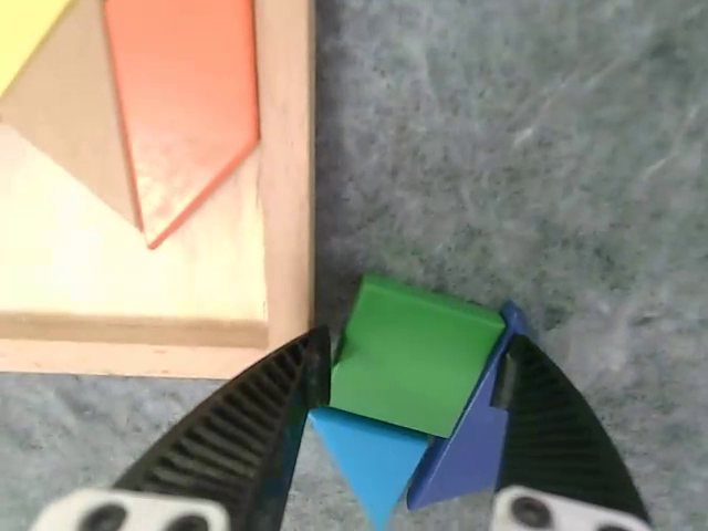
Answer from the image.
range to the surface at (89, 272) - 5.0 inches
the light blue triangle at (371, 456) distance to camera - 5.6 inches
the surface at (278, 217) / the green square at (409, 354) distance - 1.9 inches
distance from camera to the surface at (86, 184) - 4.5 inches
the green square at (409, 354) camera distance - 5.0 inches
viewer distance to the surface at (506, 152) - 4.2 inches
